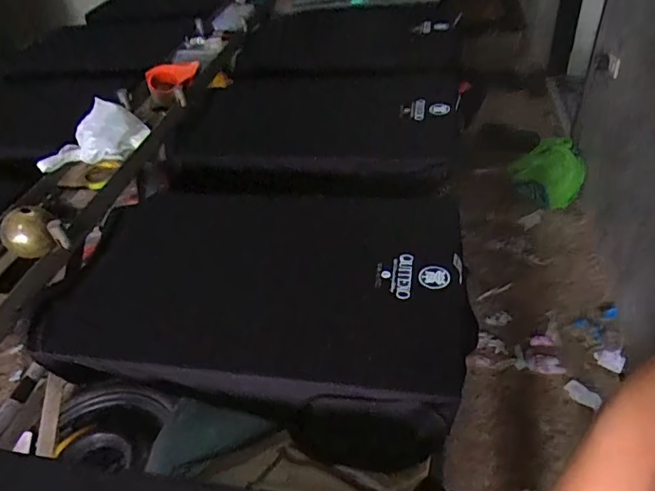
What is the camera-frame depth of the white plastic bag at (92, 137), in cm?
104.3
